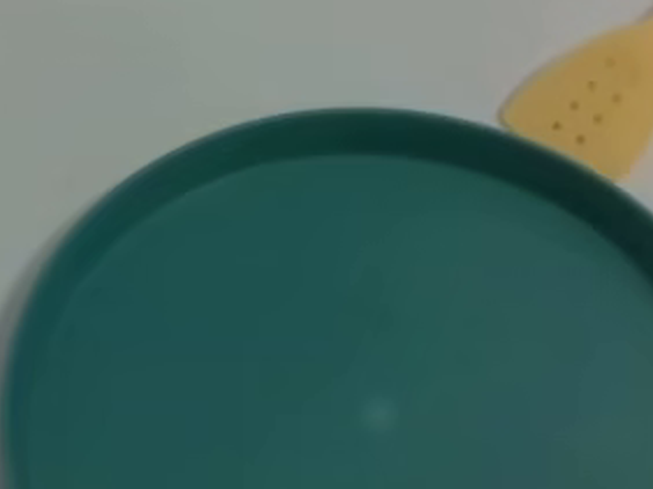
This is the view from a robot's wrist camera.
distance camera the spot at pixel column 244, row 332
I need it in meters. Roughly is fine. Somewhere near 0.45 m.
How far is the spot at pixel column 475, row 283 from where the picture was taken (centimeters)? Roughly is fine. 47 cm.
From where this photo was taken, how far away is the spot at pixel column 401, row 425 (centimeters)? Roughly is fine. The depth is 43 cm.
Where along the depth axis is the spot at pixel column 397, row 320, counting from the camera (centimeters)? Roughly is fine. The depth is 45 cm.
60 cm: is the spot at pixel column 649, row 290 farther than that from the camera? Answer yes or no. no
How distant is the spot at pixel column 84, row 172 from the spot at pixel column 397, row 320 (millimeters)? It comes to 124 mm.
